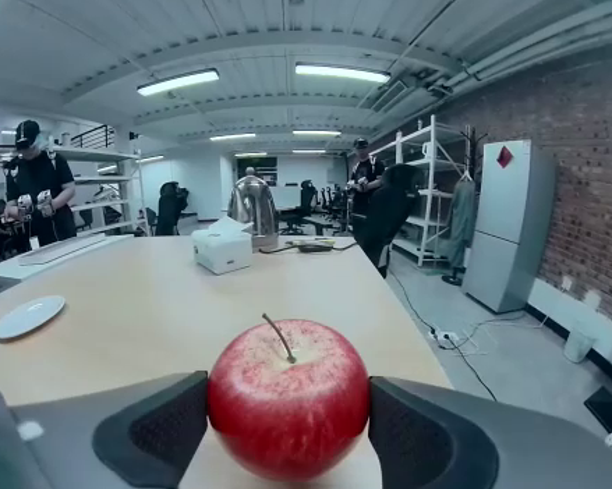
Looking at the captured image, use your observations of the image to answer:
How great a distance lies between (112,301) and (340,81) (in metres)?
4.207

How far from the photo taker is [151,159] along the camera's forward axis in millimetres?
4809

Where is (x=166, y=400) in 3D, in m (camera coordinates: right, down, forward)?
(-0.047, 0.052, 0.051)

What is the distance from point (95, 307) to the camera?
0.840 feet

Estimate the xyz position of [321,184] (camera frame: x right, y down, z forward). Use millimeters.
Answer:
(385, -1487, 5220)

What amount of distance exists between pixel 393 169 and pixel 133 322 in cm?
127.1

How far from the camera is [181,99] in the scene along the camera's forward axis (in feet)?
9.293

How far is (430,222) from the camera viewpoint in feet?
8.584

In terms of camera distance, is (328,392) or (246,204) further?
(246,204)

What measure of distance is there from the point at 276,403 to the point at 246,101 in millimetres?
4775

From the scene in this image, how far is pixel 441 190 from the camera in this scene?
120.97 inches

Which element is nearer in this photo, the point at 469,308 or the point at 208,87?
the point at 469,308

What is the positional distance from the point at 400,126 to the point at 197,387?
5208 millimetres

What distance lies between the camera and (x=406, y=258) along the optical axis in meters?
3.086

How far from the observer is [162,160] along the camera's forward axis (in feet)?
15.863

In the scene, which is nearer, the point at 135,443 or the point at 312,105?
the point at 135,443

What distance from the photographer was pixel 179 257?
53.7cm
